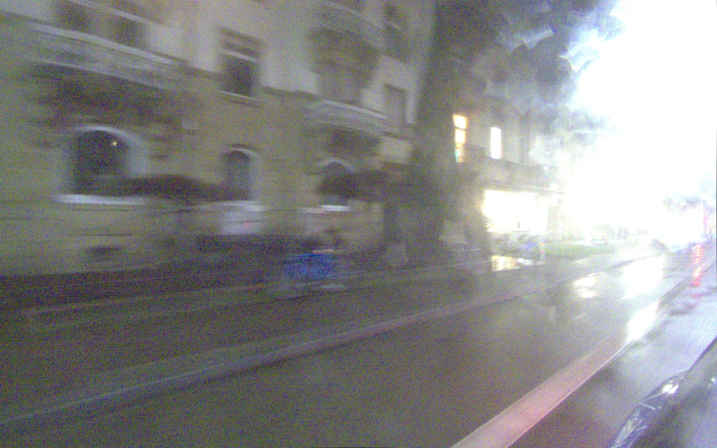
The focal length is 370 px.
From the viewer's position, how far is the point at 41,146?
29.1 ft

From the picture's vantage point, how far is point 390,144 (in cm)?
1647

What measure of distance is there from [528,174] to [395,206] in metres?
11.5

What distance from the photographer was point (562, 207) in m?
28.9

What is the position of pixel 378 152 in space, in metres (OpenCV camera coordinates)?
(1.01, -2.59, 14.86)

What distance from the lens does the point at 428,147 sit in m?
10.5

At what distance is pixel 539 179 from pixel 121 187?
2501 centimetres

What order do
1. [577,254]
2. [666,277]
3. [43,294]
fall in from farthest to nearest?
[577,254] → [666,277] → [43,294]

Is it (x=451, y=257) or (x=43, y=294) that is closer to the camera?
(x=43, y=294)

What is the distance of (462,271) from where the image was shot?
10.0 meters

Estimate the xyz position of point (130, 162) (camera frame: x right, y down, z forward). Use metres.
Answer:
(-6.56, -1.61, 10.88)

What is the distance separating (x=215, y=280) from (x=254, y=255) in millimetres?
2908

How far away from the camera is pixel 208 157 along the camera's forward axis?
11785 millimetres

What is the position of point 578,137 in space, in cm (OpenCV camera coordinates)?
(1848, -653, 3052)

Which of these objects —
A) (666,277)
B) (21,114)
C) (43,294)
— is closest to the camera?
(43,294)

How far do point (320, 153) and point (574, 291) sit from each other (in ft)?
29.0

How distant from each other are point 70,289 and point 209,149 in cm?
679

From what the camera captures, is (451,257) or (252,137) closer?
(451,257)

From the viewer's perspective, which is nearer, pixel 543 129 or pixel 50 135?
pixel 50 135

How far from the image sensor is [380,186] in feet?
37.6

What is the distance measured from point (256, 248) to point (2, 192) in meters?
5.87

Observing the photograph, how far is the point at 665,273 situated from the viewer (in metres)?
11.6

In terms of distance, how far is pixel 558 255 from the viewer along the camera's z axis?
51.0 ft
